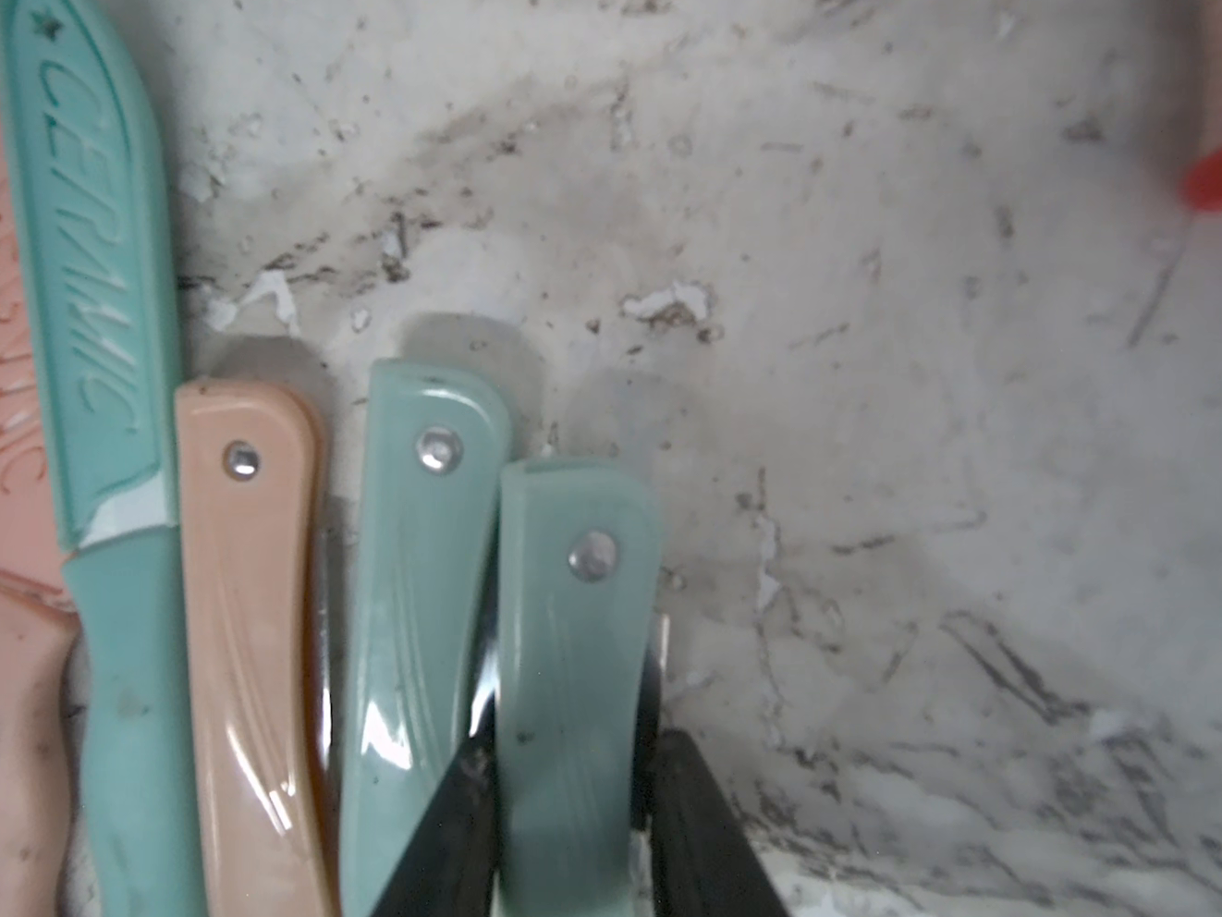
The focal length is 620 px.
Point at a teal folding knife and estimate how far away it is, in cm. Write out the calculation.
Location: (82, 133)
Opposite edges: (46, 438), (174, 424)
Size in pixels = sqrt((174 - 46)^2 + (438 - 424)^2) = 129 px
Real size: about 1.9 cm
Distance from the camera = focal length * real size / size in pixels = 620 * 1.9 / 129 = 9.1 cm
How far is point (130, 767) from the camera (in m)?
0.103
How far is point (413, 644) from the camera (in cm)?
9.2
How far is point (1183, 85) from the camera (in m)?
0.075
